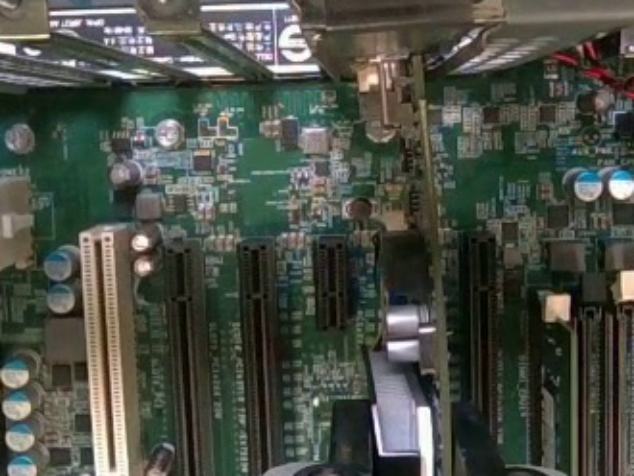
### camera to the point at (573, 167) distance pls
around 20.8 centimeters

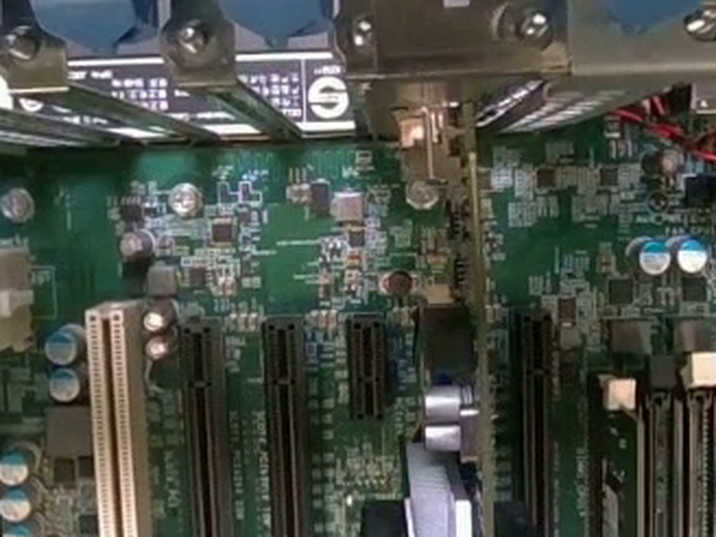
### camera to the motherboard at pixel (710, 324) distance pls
around 21.2 centimeters

